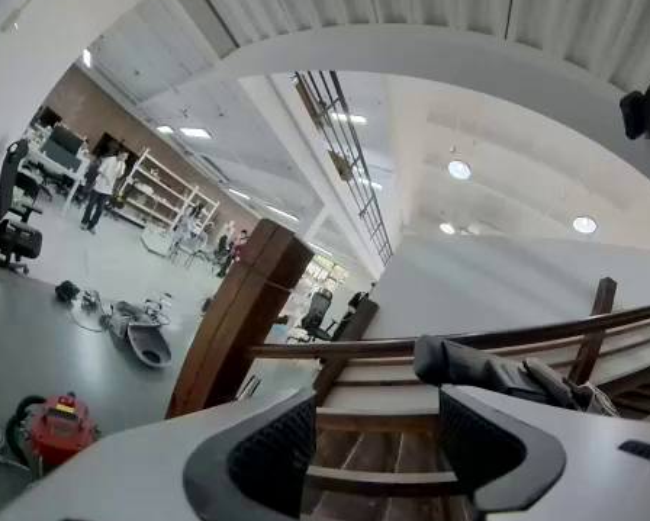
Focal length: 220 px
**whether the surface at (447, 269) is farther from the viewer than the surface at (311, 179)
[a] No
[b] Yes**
a

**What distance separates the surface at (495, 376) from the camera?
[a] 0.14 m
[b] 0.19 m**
b

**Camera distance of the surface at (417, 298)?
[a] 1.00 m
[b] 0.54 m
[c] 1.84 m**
c

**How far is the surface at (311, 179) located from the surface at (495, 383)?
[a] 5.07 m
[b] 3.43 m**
b

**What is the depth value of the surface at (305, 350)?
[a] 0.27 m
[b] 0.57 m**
b

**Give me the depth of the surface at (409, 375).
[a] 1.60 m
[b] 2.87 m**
a

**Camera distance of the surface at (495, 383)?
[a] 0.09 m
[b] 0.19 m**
b

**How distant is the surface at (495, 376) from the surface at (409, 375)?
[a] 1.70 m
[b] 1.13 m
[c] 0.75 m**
a

